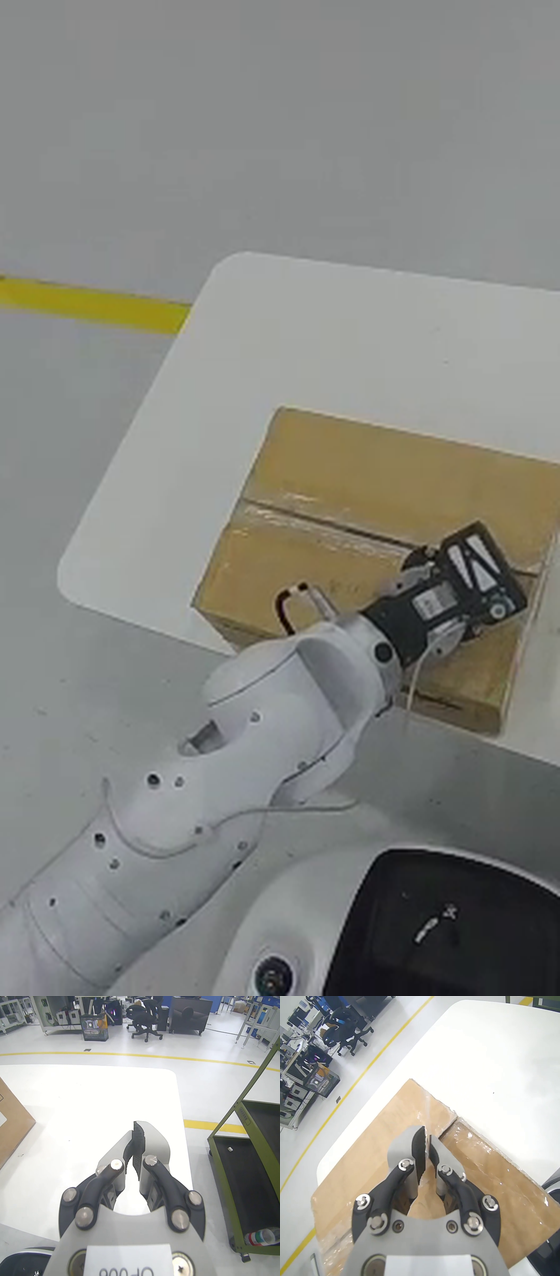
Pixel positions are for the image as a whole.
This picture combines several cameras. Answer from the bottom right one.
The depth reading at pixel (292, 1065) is 2.21 meters.
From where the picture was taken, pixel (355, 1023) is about 2.30 meters away.
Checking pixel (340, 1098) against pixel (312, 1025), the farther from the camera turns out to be pixel (312, 1025).
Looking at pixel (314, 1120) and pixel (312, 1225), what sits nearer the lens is pixel (312, 1225).
